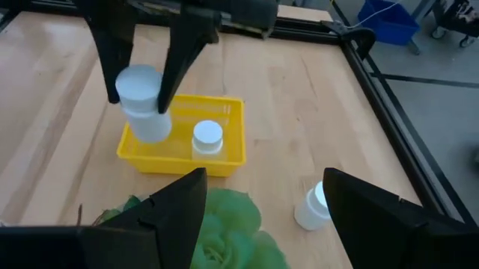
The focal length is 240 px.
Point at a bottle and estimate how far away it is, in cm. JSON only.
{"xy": [138, 79], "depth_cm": 19.2}
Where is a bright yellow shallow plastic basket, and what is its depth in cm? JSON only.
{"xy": [150, 158], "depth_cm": 28.6}
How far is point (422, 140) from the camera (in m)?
1.651
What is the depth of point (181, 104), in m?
0.359
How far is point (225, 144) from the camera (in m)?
0.363
